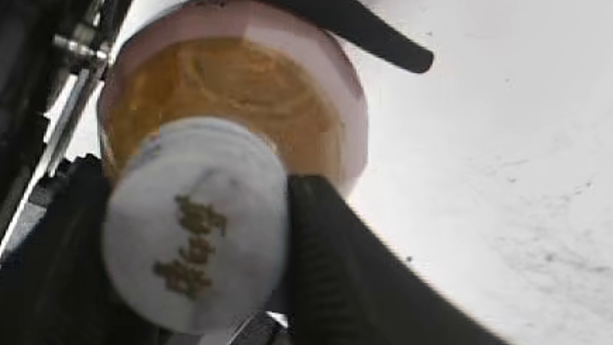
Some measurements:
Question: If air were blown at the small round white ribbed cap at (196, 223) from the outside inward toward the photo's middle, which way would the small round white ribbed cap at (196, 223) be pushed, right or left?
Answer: right

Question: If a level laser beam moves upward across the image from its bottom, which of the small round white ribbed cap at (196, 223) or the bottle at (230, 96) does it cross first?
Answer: the small round white ribbed cap

